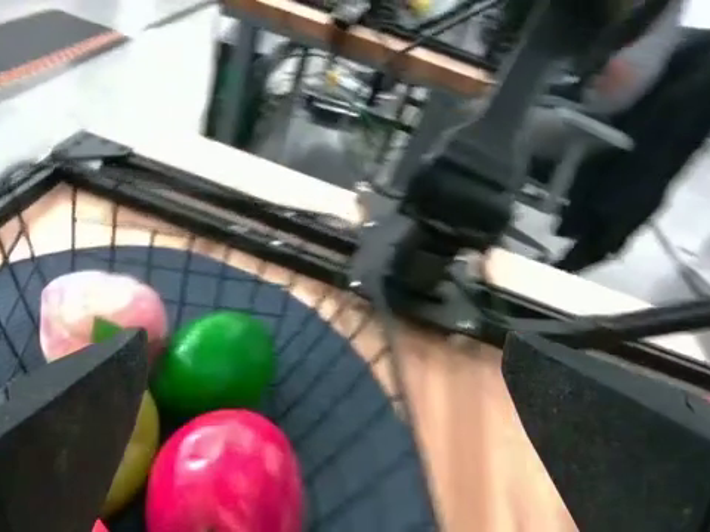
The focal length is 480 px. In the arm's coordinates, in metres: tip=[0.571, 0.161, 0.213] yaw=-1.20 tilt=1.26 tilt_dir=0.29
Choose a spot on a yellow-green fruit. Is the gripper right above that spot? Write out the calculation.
Yellow-green fruit: at (144, 444)
Spot straight below the gripper: below the image
Gap right in the image ≈ -0.053 m
Gap up in the image ≈ 0.068 m
Image right, in the arm's axes = (cos(yaw), sin(yaw)) = (cos(-1.20), sin(-1.20)) = (0.362, -0.932)
Image up, in the arm's axes = (-sin(yaw), cos(yaw)) = (0.932, 0.362)
Move = gap right * image right + gap up * image up = -0.053 * (0.362, -0.932) + 0.068 * (0.932, 0.362) = (0.044, 0.074) m
New position = tip + move = (0.571, 0.161) + (0.044, 0.074) = (0.615, 0.235) m
Distance to move = sqrt(0.044^2 + 0.074^2) = 0.086 m
Lined up (within 0.02 m)? 0.086 >= 0.02, so no
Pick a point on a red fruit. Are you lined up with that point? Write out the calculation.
Red fruit: at (225, 486)
Spot straight below the gripper: below the image
Gap right in the image ≈ -0.009 m
Gap up in the image ≈ 0.039 m
Image right, in the arm's axes = (cos(yaw), sin(yaw)) = (cos(-1.20), sin(-1.20)) = (0.362, -0.932)
Image up, in the arm's axes = (-sin(yaw), cos(yaw)) = (0.932, 0.362)
Move = gap right * image right + gap up * image up = -0.009 * (0.362, -0.932) + 0.039 * (0.932, 0.362) = (0.033, 0.023) m
New position = tip + move = (0.571, 0.161) + (0.033, 0.023) = (0.604, 0.184) m
Distance to move = sqrt(0.033^2 + 0.023^2) = 0.040 m
Lined up (within 0.02 m)? 0.040 >= 0.02, so no
